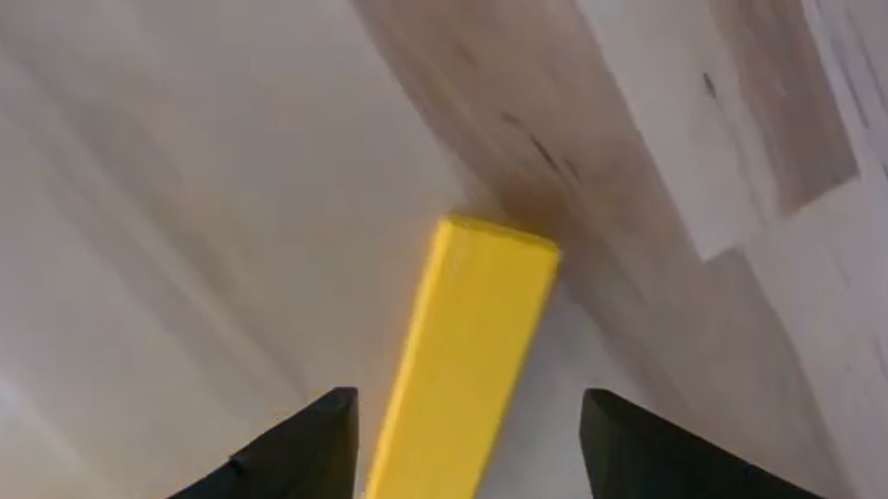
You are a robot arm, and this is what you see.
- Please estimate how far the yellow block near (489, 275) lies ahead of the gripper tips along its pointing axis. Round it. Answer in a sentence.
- The axial distance from the jaws to the yellow block near (489, 275) is 4 cm.
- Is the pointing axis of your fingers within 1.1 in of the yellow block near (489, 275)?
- yes
